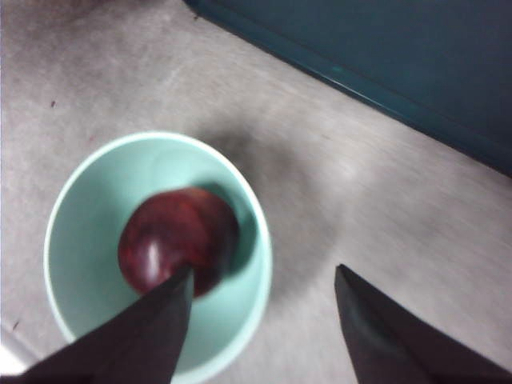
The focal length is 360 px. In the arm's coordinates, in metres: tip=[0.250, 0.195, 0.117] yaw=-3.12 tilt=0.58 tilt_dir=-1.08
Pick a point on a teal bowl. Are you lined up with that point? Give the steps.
Teal bowl: pixel (139, 166)
Going straight down, the gripper lands at: (307, 262)
Offset right in the image ≈ -0.089 m
Offset up in the image ≈ 0.054 m
Image right, in the arm's axes = (cos(yaw), sin(yaw)) = (cos(-3.12), sin(-3.12)) = (-1.000, -0.022)
Image up, in the arm's axes = (-sin(yaw), cos(yaw)) = (0.022, -1.000)
Move = offset right * image right + offset up * image up = -0.089 * (-1.000, -0.022) + 0.054 * (0.022, -1.000) = (0.090, -0.052) m
Target = tip + move = (0.250, 0.195) + (0.090, -0.052) = (0.340, 0.143) m
Length of the move = sqrt(0.090^2 + (-0.052)^2) = 0.104 m
Lined up (within 0.02 m)? 0.104 >= 0.02, so no
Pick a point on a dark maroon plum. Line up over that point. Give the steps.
Dark maroon plum: pixel (186, 226)
Going straight down, the gripper lands at: (307, 262)
Offset right in the image ≈ -0.051 m
Offset up in the image ≈ 0.019 m
Image right, in the arm's axes = (cos(yaw), sin(yaw)) = (cos(-3.12), sin(-3.12)) = (-1.000, -0.022)
Image up, in the arm's axes = (-sin(yaw), cos(yaw)) = (0.022, -1.000)
Move = offset right * image right + offset up * image up = -0.051 * (-1.000, -0.022) + 0.019 * (0.022, -1.000) = (0.051, -0.018) m
Target = tip + move = (0.250, 0.195) + (0.051, -0.018) = (0.301, 0.177) m
Length of the move = sqrt(0.051^2 + (-0.018)^2) = 0.054 m
Lined up to begin with (within 0.02 m)? 0.054 >= 0.02, so no
